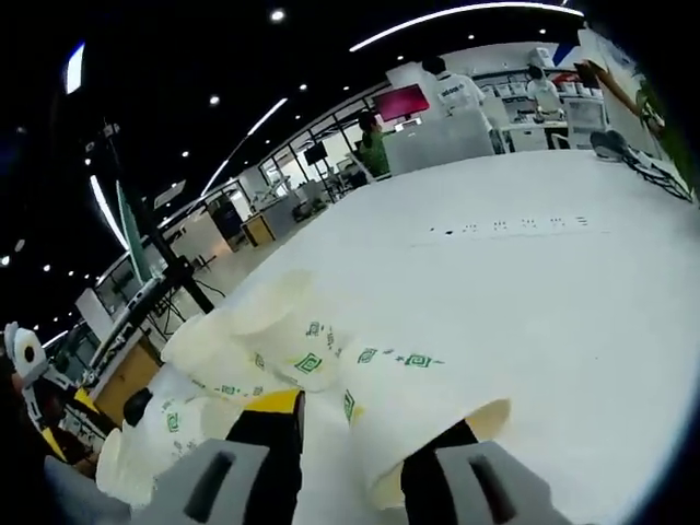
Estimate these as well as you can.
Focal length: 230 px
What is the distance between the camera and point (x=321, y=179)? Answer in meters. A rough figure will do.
4.57 meters from the camera.
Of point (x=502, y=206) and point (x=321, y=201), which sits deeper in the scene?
Point (x=321, y=201) sits farther back.
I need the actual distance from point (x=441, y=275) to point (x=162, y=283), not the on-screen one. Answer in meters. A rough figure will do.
Roughly 0.56 meters in a straight line.
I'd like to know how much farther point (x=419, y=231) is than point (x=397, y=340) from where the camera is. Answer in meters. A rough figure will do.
Depth difference is 0.16 meters.
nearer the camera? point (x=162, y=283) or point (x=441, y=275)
Point (x=441, y=275).
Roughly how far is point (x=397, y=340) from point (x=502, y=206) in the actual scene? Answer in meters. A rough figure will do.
My estimate is 0.30 meters.
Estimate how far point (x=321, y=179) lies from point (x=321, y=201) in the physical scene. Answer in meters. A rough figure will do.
My estimate is 0.49 meters.
